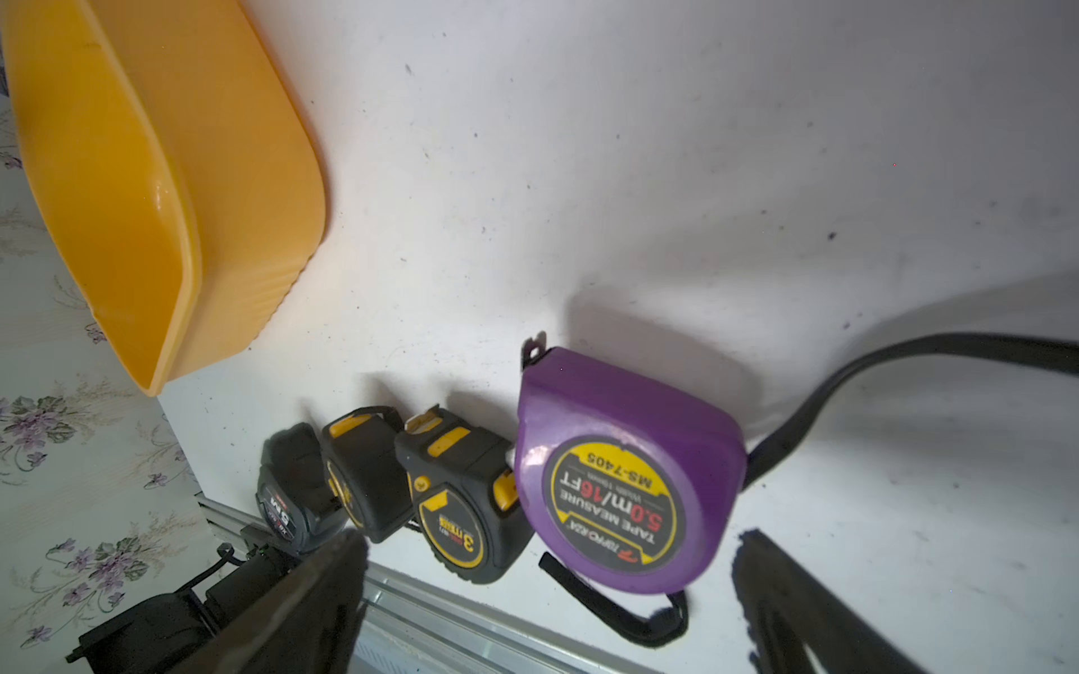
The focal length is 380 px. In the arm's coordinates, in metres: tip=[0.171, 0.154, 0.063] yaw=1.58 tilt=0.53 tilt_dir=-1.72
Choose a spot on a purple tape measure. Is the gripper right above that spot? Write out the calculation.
Purple tape measure: at (624, 472)
Spot straight below the gripper: (584, 489)
Error right in the image ≈ 0.011 m
Error up in the image ≈ 0.010 m
Image right, in the arm's axes = (cos(yaw), sin(yaw)) = (cos(1.58), sin(1.58)) = (-0.009, 1.000)
Image up, in the arm's axes = (-sin(yaw), cos(yaw)) = (-1.000, -0.009)
Move = error right * image right + error up * image up = 0.011 * (-0.009, 1.000) + 0.010 * (-1.000, -0.009) = (-0.010, 0.011) m
Goal = tip + move = (0.171, 0.154) + (-0.010, 0.011) = (0.161, 0.165) m
Distance to move = sqrt((-0.010)^2 + 0.011^2) = 0.015 m
Lined up (within 0.02 m)? 0.015 < 0.02, so yes
